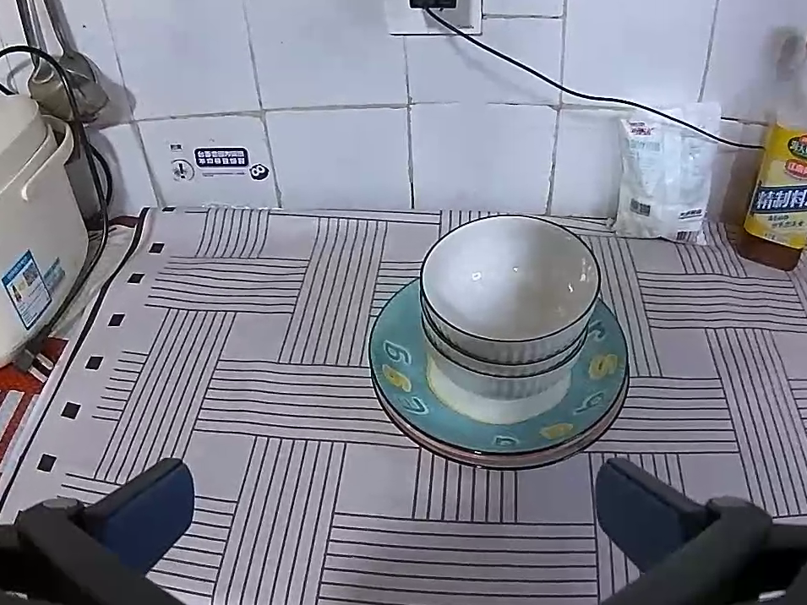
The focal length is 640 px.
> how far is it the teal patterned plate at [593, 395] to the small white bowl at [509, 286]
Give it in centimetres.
Somewhere around 10cm.
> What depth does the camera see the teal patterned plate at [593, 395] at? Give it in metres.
Depth: 0.45m.
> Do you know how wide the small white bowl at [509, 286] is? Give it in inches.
Around 5in across.
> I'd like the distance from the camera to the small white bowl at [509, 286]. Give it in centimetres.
44cm from the camera.
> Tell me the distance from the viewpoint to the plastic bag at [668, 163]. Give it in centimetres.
Depth: 57cm.
